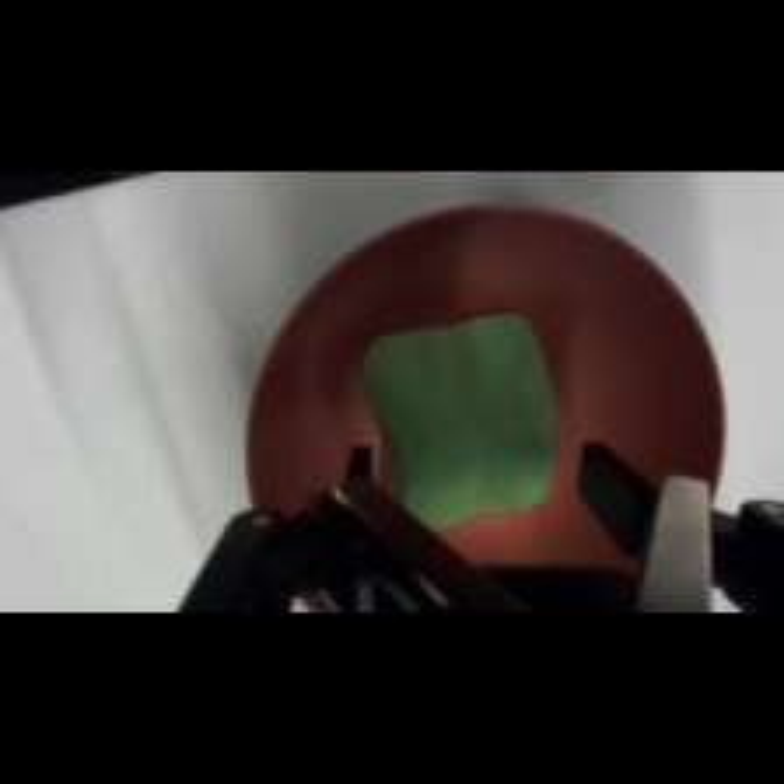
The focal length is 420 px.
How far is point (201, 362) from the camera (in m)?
0.196
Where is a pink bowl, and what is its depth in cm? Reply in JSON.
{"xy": [299, 376], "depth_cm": 16.3}
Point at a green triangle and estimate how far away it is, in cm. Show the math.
Location: (463, 421)
Endpoints: (442, 326), (489, 513)
Apparent size = √((489 - 442)² + (513 - 326)²) = 193 px
Actual size ≈ 8.8 cm
Depth = focal length × actual size / apparent size = 420 × 8.8 / 193 = 19.2 cm
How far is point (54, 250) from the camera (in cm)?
18.3
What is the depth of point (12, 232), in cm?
18.1
